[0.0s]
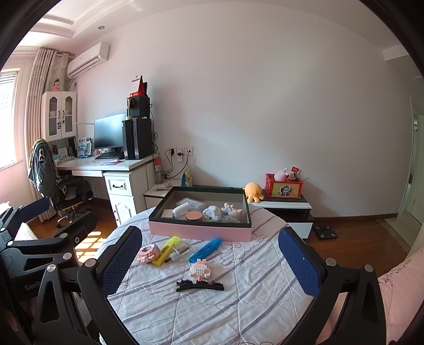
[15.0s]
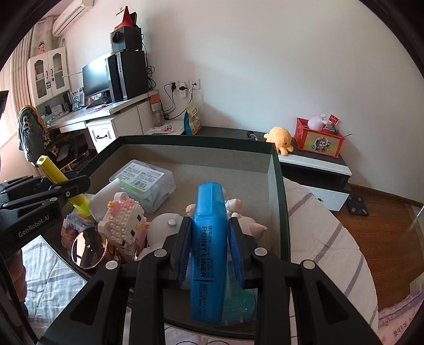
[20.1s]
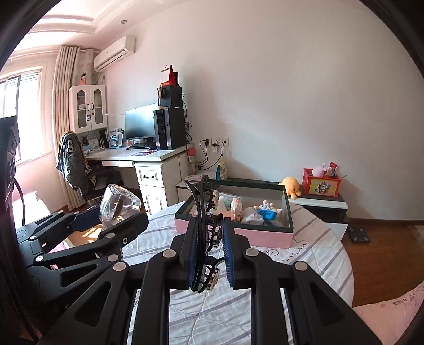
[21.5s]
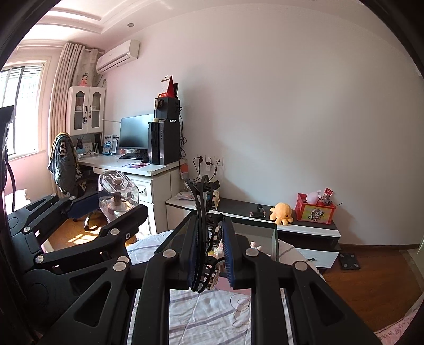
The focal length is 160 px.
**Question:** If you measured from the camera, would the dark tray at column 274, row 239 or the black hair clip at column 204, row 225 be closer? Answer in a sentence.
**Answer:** The nearer one is the black hair clip.

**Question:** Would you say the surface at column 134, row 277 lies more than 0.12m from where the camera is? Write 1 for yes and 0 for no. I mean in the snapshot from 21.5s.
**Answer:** 0

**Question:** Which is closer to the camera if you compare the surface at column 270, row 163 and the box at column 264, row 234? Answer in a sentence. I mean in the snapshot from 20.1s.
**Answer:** It's the box at column 264, row 234.

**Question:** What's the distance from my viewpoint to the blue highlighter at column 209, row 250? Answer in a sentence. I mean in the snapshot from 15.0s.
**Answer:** It's roughly 0.10m from the lens.

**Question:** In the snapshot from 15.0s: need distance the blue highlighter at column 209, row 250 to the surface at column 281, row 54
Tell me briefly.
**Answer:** Approximately 1.21m.

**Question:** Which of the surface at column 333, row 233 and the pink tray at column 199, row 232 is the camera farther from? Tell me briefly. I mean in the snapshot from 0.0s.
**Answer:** The surface at column 333, row 233.

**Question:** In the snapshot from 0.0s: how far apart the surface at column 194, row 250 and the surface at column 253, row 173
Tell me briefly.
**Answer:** roughly 1.30m

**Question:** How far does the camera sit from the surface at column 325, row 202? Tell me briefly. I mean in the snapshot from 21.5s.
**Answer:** Looks like 1.12m.

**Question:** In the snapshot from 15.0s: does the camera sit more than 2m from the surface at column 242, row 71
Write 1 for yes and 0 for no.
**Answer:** 0

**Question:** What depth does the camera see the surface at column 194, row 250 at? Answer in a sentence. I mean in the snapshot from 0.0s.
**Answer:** The camera is 0.38m from the surface at column 194, row 250.

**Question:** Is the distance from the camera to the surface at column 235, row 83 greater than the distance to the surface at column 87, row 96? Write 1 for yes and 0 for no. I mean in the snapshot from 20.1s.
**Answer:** 0

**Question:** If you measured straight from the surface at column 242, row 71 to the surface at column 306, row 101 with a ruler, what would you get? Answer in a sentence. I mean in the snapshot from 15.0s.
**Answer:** They're about 0.50m apart.

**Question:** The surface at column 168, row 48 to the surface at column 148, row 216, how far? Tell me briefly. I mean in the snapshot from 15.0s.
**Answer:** Estimated: 1.29m.

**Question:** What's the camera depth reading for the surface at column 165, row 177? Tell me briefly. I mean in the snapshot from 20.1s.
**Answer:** Looks like 1.27m.

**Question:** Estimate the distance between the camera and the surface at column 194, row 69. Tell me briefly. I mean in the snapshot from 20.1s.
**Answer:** Roughly 1.35m.

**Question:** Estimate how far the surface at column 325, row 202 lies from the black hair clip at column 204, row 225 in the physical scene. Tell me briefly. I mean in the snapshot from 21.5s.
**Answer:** About 1.43m.

